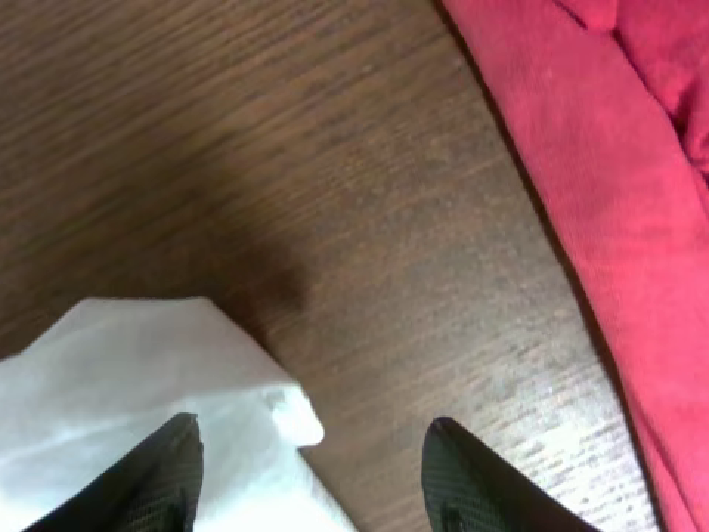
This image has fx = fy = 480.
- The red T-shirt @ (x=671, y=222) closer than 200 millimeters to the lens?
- yes
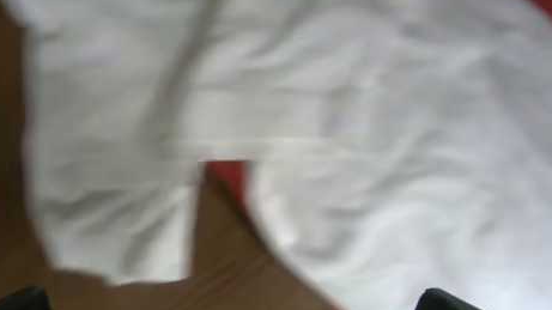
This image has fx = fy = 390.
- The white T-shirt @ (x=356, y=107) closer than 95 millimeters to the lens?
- no
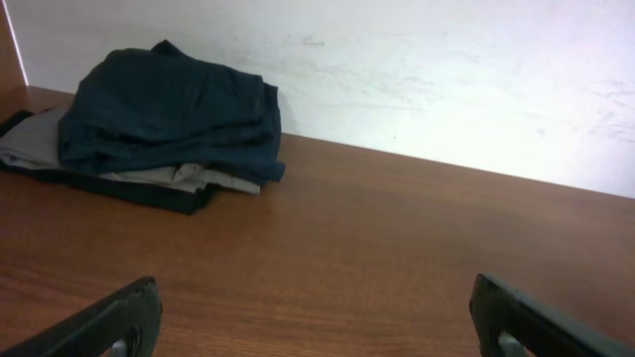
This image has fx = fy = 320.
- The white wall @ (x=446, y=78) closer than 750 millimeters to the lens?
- yes
